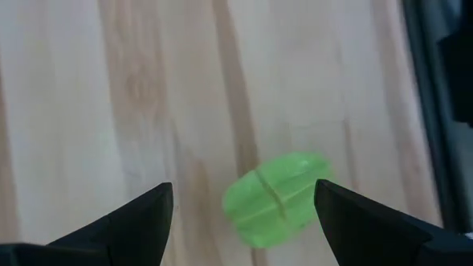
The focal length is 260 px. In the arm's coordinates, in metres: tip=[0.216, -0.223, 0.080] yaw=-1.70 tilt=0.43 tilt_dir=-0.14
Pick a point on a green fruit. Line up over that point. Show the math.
Green fruit: pixel (268, 200)
Going straight down, the gripper lands at: (233, 182)
Offset right in the picture ~ 0.021 m
Offset up in the picture ~ -0.009 m
Picture right, in the arm's axes = (cos(yaw), sin(yaw)) = (cos(-1.70), sin(-1.70)) = (-0.129, -0.992)
Picture up, in the arm's axes = (-sin(yaw), cos(yaw)) = (0.992, -0.129)
Move = offset right * picture right + offset up * picture up = 0.021 * (-0.129, -0.992) + (-0.009) * (0.992, -0.129) = (-0.012, -0.020) m
Target = tip + move = (0.216, -0.223) + (-0.012, -0.020) = (0.204, -0.243) m
Distance to move = sqrt((-0.012)**2 + (-0.020)**2) = 0.023 m
Lined up before moving (within 0.02 m)? 0.023 >= 0.02, so no
